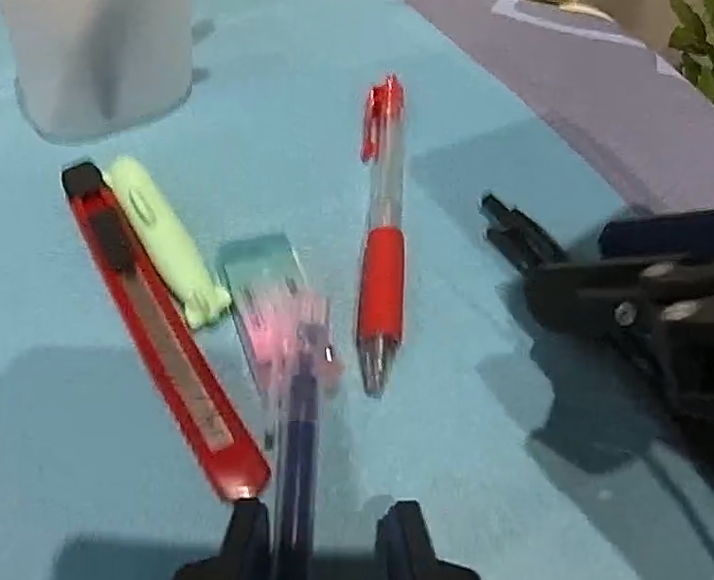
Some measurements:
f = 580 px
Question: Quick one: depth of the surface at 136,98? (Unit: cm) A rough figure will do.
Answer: 19

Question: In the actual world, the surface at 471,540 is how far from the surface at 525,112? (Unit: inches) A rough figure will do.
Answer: 7

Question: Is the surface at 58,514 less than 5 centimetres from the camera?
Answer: No

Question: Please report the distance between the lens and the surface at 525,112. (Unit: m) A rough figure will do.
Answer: 0.24

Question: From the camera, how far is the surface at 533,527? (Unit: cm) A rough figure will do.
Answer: 13

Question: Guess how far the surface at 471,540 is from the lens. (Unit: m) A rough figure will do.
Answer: 0.12

